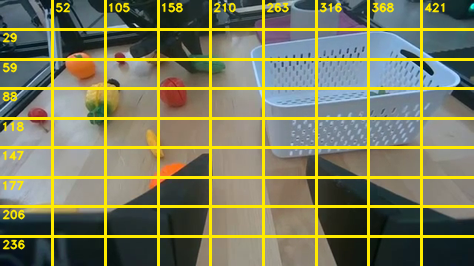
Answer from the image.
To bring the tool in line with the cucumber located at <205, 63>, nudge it left.
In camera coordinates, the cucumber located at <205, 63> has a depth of 467 mm.
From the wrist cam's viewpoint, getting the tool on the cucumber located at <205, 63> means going up.
